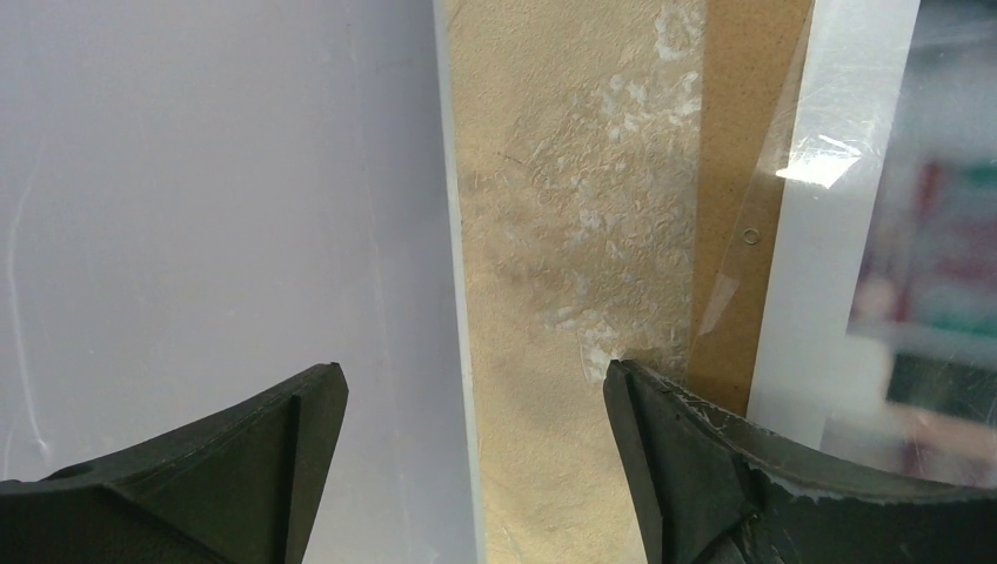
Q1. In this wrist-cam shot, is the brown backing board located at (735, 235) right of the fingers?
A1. yes

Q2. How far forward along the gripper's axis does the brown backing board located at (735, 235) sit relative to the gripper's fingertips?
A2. Roughly 0.008 m ahead of the tips.

